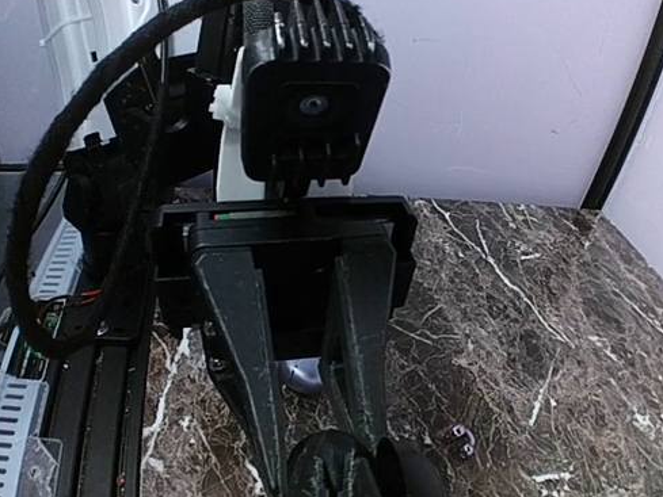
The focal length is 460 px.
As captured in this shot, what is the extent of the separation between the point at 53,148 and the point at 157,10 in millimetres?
198

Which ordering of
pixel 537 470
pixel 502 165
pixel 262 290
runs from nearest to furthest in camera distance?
pixel 262 290, pixel 537 470, pixel 502 165

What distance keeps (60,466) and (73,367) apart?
3.59 inches

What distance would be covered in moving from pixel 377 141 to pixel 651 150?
1.566 feet

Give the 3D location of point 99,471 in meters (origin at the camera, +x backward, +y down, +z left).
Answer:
(-0.271, 0.156, 0.161)

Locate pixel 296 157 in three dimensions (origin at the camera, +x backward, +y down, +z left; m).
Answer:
(-0.124, -0.025, 0.010)

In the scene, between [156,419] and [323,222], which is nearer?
[323,222]

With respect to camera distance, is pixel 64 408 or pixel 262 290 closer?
pixel 262 290

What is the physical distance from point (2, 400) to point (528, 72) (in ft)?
2.443

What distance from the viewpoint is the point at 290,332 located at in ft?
0.597

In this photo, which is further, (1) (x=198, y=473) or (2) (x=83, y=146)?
(2) (x=83, y=146)

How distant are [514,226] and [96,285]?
54.2 centimetres

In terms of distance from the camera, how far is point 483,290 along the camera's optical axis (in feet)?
1.657

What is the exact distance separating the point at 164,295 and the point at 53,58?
10.29 inches

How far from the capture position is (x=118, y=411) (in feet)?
1.026

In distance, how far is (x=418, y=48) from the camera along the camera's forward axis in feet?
1.869

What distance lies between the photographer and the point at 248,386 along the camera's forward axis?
0.125 m

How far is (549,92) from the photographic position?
0.643 metres

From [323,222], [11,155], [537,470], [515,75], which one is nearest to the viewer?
[323,222]

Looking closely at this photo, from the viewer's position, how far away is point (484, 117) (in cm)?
65.2

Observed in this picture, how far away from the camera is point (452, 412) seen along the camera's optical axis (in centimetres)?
36.8

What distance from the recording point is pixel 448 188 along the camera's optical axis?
0.721m

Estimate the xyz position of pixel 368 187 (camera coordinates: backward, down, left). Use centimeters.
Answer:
(-69.2, -9.1, -5.5)
